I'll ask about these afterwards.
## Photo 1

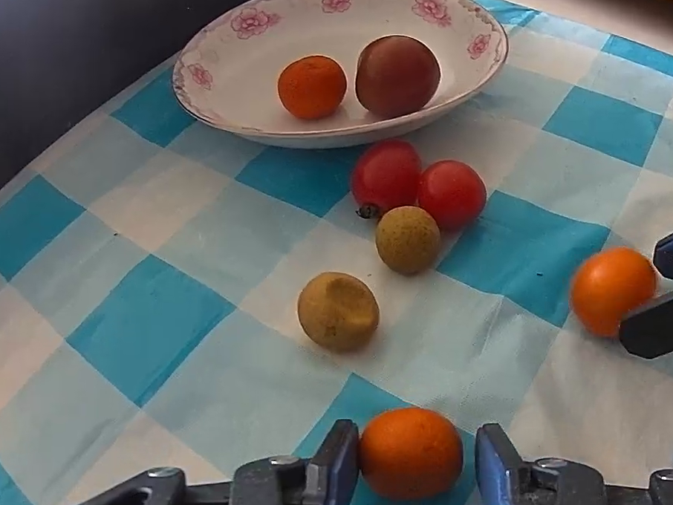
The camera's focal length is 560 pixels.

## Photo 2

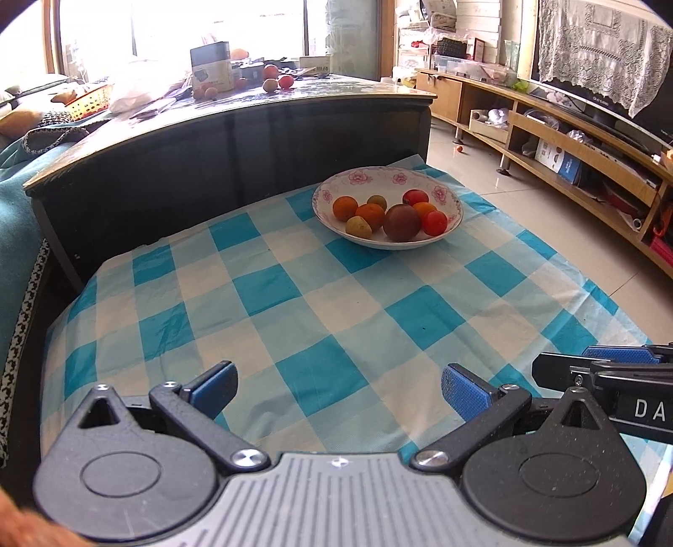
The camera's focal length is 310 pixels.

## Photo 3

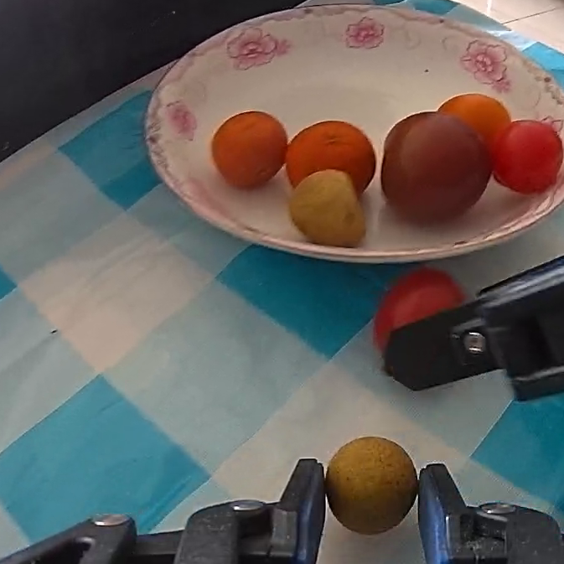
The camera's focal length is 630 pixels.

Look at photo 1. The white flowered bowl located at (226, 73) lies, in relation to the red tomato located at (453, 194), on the left side of it in the image.
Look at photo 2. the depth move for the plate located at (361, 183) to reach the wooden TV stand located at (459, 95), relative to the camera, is farther
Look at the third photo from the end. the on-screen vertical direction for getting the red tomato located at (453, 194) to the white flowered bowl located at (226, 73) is up
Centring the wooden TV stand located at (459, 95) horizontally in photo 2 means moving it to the left.
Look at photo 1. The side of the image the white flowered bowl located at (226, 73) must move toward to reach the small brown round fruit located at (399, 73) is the right.
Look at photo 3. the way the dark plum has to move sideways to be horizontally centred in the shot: left.
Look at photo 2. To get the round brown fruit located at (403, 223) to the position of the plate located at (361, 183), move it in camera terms 4 cm left, 8 cm up and 9 cm forward.
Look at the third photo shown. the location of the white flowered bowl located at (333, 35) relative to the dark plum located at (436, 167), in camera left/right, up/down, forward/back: 4 cm left, 9 cm up and 8 cm forward
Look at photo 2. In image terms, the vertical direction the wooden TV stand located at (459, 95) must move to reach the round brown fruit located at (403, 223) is down.
